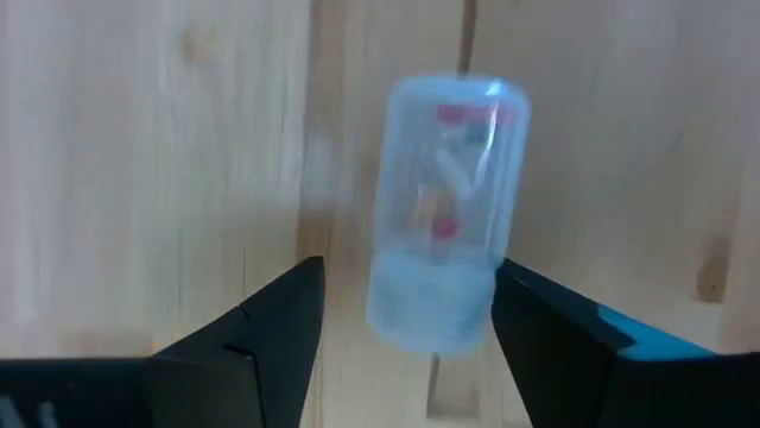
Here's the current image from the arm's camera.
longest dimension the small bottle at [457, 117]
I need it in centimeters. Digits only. 7.8
